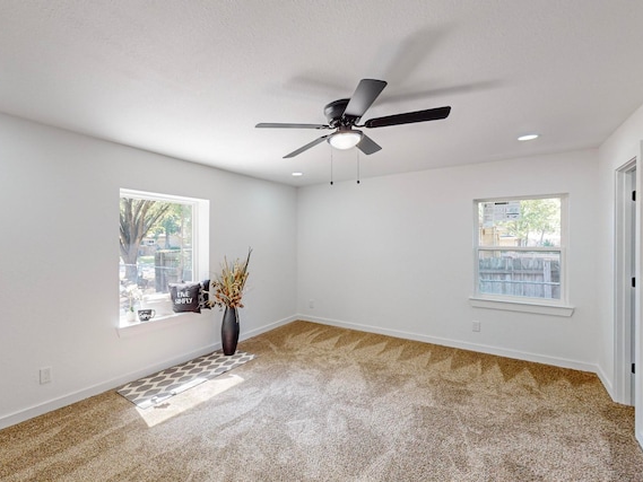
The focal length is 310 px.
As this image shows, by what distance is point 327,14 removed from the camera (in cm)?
133

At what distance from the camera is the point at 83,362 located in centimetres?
284

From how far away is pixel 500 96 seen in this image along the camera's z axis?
6.79ft

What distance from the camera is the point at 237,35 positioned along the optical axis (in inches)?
58.4

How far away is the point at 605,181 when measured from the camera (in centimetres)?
299

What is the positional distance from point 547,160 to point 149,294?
191 inches

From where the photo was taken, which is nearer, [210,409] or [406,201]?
[210,409]

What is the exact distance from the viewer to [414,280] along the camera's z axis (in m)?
4.34

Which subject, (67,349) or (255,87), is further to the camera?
(67,349)

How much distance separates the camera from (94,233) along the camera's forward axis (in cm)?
292

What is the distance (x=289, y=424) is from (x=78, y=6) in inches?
109

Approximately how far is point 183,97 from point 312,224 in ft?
11.2

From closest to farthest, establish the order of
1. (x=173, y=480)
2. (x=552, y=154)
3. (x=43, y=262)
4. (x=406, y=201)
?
(x=173, y=480) → (x=43, y=262) → (x=552, y=154) → (x=406, y=201)

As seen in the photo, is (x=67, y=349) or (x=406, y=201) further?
(x=406, y=201)

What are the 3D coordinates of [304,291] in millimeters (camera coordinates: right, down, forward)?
(-295, 908, 5445)

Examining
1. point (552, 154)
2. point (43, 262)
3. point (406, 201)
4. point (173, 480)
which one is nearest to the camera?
point (173, 480)

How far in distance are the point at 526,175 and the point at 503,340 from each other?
2.03 meters

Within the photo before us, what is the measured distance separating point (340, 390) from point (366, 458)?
933 millimetres

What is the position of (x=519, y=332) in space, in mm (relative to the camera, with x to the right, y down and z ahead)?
(2392, 1107, 3638)

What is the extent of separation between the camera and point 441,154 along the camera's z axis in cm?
345

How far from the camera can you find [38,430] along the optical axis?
2364 millimetres

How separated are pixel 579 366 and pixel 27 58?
5.27m

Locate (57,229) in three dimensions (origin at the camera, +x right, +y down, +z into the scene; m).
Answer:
(-2.27, -0.10, 2.68)
